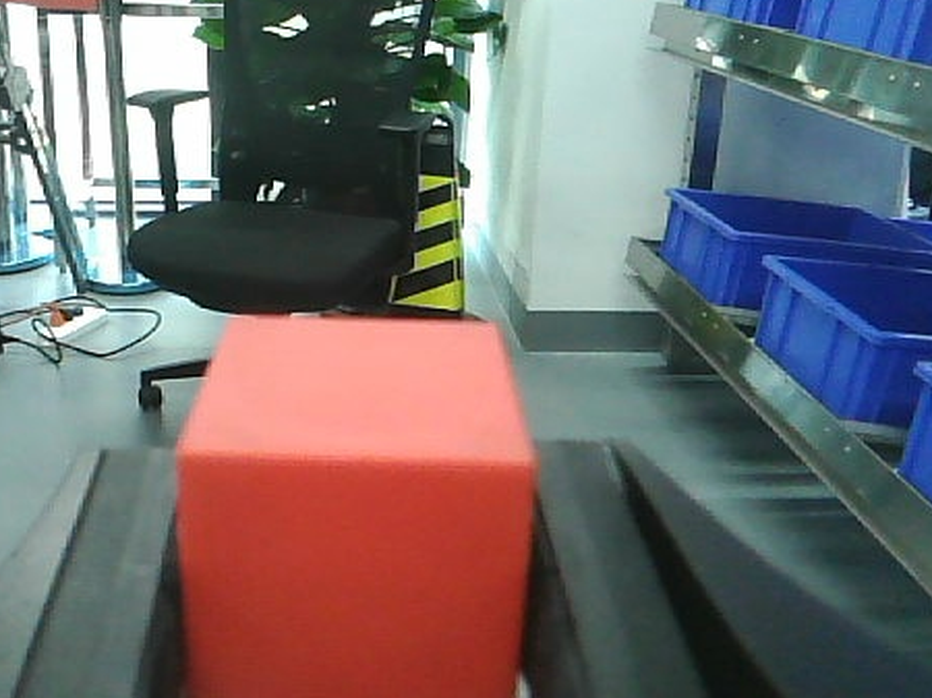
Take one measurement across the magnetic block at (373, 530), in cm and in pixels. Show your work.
Actual size: about 3.0 cm
Edges: (176, 524), (530, 536)
Apparent size = sqrt((530 - 176)^2 + (536 - 524)^2) = 354 px
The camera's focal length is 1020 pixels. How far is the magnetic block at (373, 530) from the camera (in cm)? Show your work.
Distance from the camera = focal length * actual size / apparent size = 1020 * 3.0 / 354 = 8.6 cm
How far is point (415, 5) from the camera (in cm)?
220.1
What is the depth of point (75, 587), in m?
0.083
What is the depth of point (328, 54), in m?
2.258
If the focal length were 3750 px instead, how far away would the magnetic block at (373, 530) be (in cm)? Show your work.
Distance from the camera = focal length * actual size / apparent size = 3750 * 3.0 / 354 = 31.8 cm
